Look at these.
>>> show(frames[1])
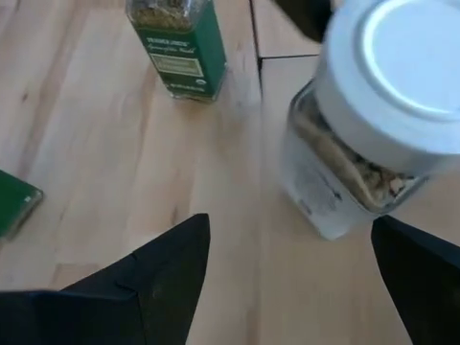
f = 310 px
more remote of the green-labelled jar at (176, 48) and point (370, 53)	the green-labelled jar at (176, 48)
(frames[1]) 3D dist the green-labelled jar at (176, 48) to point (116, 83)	4.0 inches
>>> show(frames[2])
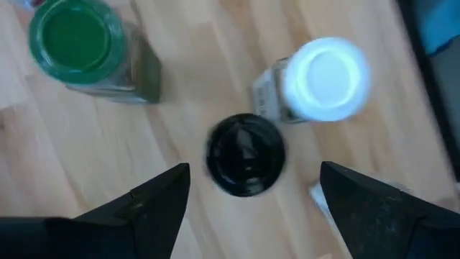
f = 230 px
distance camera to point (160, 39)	8.5 inches
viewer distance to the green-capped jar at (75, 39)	4.2 inches
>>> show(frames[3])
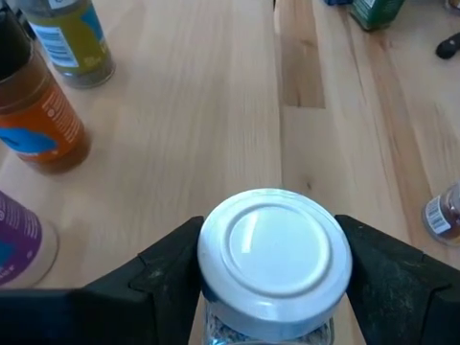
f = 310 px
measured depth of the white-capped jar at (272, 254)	3.3 inches
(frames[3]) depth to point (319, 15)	15.1 inches
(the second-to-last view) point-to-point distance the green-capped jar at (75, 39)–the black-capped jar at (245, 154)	3.9 inches
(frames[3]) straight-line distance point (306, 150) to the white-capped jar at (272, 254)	8.4 inches
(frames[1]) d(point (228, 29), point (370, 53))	10.1 inches
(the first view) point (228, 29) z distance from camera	11.4 inches
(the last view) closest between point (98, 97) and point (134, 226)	point (134, 226)
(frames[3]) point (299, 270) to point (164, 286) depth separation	0.8 inches
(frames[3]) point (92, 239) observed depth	7.8 inches
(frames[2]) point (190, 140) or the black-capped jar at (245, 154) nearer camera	the black-capped jar at (245, 154)
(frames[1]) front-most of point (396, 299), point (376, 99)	point (376, 99)
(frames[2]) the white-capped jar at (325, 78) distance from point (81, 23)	4.8 inches
